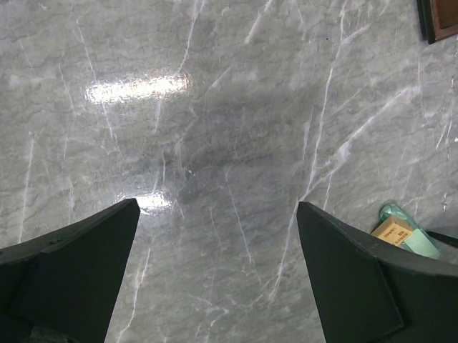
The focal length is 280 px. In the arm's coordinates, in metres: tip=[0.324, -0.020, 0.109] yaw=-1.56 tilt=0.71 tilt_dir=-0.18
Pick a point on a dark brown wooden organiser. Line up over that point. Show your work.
Dark brown wooden organiser: pixel (438, 13)
Where the gripper would land: (204, 172)
Error right in the image ≈ 0.190 m
Error up in the image ≈ 0.133 m
Image right, in the arm's axes = (cos(yaw), sin(yaw)) = (cos(-1.56), sin(-1.56)) = (0.011, -1.000)
Image up, in the arm's axes = (-sin(yaw), cos(yaw)) = (1.000, 0.011)
Move = error right * image right + error up * image up = 0.190 * (0.011, -1.000) + 0.133 * (1.000, 0.011) = (0.135, -0.189) m
Goal = tip + move = (0.324, -0.020) + (0.135, -0.189) = (0.459, -0.209) m
Length of the move = sqrt(0.135^2 + (-0.189)^2) = 0.232 m
Lined up already (within 0.02 m)? 0.232 >= 0.02, so no
